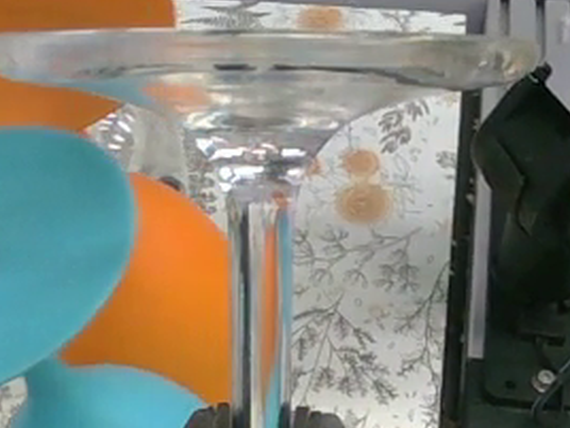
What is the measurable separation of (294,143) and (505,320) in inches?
19.33

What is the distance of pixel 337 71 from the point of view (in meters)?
0.095

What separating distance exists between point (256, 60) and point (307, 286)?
1.707ft

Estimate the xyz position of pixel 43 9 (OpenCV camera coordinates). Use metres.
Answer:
(-0.065, -0.054, 0.254)

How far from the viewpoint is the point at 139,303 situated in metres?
0.285

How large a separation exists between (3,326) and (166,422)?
0.081 meters

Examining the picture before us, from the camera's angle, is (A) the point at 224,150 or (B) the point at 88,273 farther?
(B) the point at 88,273

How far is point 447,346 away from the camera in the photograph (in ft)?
1.887

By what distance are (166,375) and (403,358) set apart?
30.1 centimetres

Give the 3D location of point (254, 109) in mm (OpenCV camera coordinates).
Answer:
(-3, -11, 104)

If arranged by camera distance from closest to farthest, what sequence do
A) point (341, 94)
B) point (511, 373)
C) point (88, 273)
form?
1. point (341, 94)
2. point (88, 273)
3. point (511, 373)

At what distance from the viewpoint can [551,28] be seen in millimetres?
787

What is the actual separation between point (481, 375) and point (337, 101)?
0.478 m

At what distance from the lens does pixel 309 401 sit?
55.0cm

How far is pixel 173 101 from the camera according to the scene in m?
0.102

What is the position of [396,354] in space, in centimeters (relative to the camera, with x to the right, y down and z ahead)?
(7.0, 8.9, 57.2)

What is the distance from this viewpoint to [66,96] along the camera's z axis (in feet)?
0.786

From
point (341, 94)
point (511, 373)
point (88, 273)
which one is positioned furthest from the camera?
point (511, 373)

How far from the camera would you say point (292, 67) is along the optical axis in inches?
3.76

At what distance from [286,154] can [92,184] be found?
97mm

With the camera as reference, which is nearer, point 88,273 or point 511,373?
point 88,273

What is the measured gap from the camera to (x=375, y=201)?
66.2 centimetres
